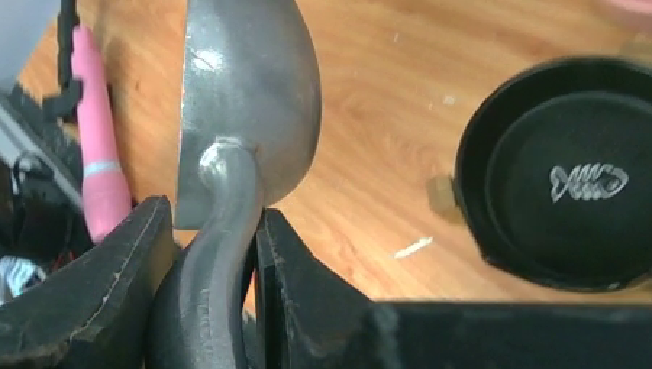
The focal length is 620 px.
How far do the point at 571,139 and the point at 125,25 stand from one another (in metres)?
0.473

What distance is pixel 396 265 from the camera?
0.432 metres

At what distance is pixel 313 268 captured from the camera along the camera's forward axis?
10.1cm

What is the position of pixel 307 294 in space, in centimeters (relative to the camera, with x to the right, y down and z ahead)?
(-0.3, 1.6, 9.0)

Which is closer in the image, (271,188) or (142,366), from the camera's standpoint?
(142,366)

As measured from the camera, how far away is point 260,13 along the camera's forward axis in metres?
0.167

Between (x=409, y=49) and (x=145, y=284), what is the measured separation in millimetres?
391

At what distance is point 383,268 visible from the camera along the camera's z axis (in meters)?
0.436

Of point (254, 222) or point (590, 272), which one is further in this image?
point (590, 272)

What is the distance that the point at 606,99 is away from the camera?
0.370 meters

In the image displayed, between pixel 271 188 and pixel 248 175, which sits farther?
pixel 271 188

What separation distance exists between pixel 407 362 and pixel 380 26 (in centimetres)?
47.3

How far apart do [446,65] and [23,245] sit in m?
0.396

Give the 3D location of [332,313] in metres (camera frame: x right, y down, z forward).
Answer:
(0.000, 0.017, 0.083)

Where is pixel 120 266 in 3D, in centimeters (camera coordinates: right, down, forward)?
(-3.3, 1.3, 9.8)

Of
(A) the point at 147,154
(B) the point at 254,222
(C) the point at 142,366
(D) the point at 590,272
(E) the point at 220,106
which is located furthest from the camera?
(A) the point at 147,154

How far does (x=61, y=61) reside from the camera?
61.4 centimetres

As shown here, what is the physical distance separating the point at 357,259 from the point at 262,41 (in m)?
0.299

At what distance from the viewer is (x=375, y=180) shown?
455mm

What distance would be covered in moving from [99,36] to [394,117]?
1.267 feet

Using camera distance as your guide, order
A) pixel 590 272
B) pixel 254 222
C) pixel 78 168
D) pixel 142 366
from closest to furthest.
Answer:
pixel 142 366
pixel 254 222
pixel 590 272
pixel 78 168

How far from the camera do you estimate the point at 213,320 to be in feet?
0.339

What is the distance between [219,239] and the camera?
0.395 ft
